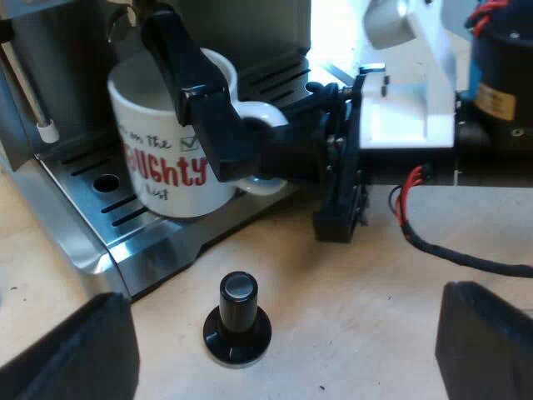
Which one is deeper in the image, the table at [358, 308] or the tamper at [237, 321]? The table sits farther back.
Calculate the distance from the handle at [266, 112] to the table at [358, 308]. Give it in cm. Looks like 17.3 centimetres.
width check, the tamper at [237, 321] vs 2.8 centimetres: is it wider yes
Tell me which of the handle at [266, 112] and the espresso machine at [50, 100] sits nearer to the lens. The handle, it seems.
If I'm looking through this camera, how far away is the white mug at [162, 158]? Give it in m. It's roughly 0.325 metres from the lens.
